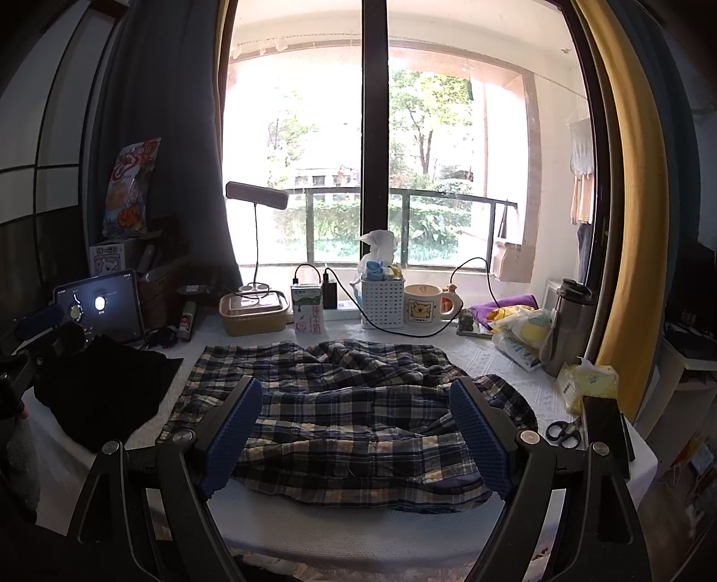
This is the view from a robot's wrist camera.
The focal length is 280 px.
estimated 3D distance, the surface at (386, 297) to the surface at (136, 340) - 23.2 in
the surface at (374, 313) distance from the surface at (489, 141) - 83.8 in
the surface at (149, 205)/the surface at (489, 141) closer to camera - the surface at (149, 205)
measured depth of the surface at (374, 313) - 24.3 in
